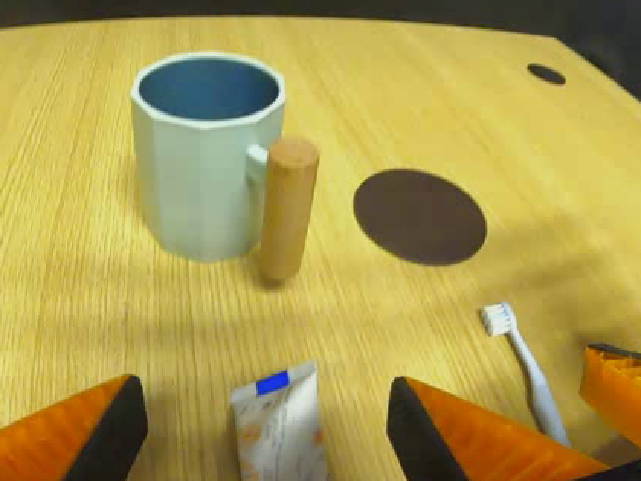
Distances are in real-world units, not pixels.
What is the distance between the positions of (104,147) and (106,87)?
100 mm

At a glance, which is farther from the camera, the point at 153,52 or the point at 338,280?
the point at 153,52

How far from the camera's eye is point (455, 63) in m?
0.501

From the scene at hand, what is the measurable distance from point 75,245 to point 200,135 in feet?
0.398

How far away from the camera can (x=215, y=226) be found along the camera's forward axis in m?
0.247

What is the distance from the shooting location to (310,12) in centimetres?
55.0

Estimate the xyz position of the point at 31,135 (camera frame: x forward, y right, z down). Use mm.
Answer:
(317, -220, -87)

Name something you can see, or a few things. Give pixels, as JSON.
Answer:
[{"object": "wooden peg handle", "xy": [289, 208]}]

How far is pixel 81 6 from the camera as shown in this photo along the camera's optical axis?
0.476 m

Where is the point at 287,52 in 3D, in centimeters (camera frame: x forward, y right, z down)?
(45.8, -3.0, -21.4)

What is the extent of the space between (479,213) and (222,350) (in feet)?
0.660

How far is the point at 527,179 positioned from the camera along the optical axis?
1.192 feet

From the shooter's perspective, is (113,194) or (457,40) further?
(457,40)

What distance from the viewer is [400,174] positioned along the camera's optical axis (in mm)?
342

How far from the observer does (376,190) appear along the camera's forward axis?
32.8cm

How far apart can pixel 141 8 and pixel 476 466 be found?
1.982 feet

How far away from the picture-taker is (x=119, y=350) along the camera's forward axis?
0.722 feet
